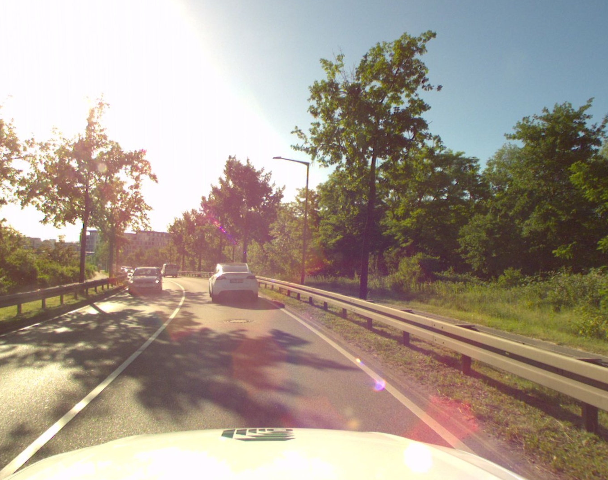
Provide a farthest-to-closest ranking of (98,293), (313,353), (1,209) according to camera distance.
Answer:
1. (98,293)
2. (1,209)
3. (313,353)

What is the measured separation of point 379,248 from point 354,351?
1252 inches

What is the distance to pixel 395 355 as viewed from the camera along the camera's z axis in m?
6.80

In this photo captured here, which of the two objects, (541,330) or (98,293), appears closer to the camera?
(541,330)

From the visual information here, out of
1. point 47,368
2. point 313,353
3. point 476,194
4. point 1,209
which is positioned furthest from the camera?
point 476,194

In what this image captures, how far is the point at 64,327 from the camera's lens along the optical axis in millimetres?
10349

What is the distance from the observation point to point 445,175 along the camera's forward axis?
3890 cm

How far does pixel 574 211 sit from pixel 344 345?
18.9 m

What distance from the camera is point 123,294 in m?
22.1

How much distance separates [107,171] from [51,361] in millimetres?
14783

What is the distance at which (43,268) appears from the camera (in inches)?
1072

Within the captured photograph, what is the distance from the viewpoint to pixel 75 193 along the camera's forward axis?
18948mm

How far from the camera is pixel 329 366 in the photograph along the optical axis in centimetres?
650

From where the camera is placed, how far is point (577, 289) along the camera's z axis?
16490 mm

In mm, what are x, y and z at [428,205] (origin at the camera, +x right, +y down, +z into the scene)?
(9250, -2567, 35060)

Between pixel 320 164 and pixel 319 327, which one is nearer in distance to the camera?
pixel 319 327

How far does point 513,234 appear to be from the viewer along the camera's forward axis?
25.1 meters

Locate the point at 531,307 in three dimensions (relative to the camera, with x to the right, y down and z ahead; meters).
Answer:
(7.53, 2.29, 15.67)

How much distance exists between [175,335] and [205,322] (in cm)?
196

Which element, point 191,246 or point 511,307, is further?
point 191,246

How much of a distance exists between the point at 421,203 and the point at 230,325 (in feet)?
92.4

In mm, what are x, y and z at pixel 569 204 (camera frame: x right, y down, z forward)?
(12980, -1658, 23725)

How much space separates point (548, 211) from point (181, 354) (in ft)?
71.6
